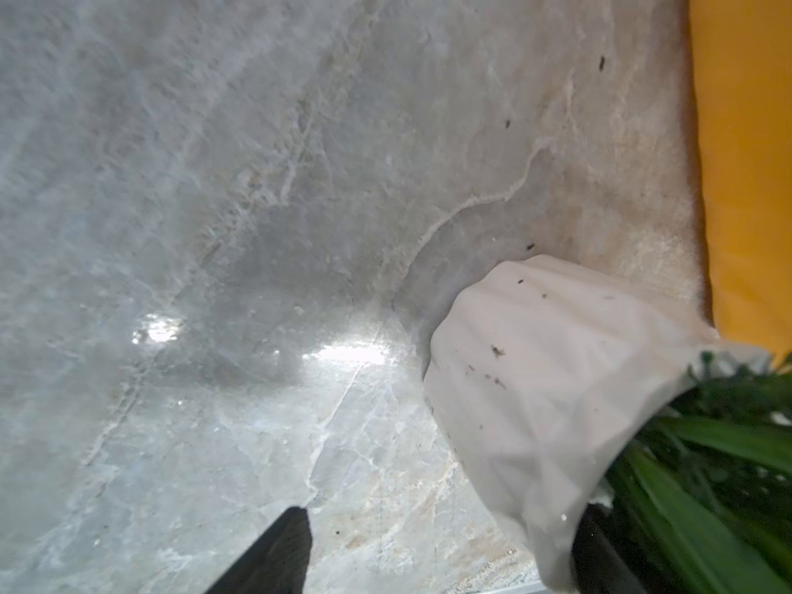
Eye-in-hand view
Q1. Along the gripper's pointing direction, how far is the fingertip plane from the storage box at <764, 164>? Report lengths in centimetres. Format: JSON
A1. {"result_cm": 7.3}

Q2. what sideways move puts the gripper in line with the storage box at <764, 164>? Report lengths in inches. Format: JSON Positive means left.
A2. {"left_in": -4.5}

